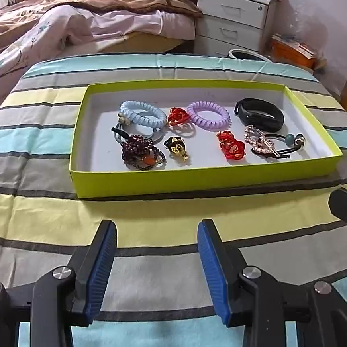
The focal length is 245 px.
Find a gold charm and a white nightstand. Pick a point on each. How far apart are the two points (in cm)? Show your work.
Gold charm: at (176, 147), depth ≈ 24.2 cm
White nightstand: at (235, 19), depth ≈ 110.0 cm
Difference across the image ≈ 84.3 cm
Depth difference = 110.0 − 24.2 = 85.8 cm
Total distance = √(difference across the image² + depth difference²) = √(84.3² + 85.8²) = 120.3 cm
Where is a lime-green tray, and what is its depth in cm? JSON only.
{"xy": [194, 181], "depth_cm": 20.6}
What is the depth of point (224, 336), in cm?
13.3
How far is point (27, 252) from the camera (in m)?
0.17
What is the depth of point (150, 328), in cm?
13.8
